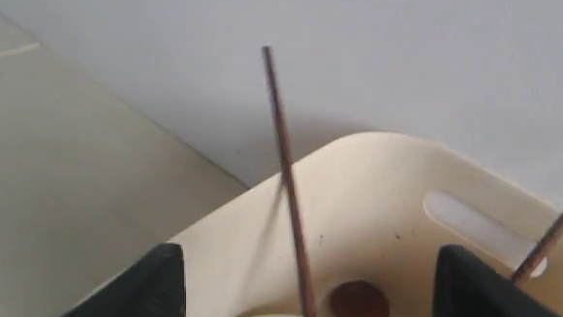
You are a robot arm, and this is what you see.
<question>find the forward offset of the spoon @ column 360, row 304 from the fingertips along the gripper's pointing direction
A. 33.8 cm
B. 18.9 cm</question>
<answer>B</answer>
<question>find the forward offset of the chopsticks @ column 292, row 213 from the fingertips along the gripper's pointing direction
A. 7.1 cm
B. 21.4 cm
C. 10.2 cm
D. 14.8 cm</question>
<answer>D</answer>
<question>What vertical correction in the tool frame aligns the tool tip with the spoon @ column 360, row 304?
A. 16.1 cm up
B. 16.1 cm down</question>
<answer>B</answer>
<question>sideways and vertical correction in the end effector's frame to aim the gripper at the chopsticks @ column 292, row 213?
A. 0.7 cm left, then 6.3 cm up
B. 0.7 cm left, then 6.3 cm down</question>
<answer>B</answer>
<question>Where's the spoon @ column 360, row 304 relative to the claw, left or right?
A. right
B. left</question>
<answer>A</answer>
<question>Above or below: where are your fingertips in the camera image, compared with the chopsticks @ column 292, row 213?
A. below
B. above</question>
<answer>A</answer>
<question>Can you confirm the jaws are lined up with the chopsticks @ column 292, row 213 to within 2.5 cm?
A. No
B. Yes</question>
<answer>A</answer>
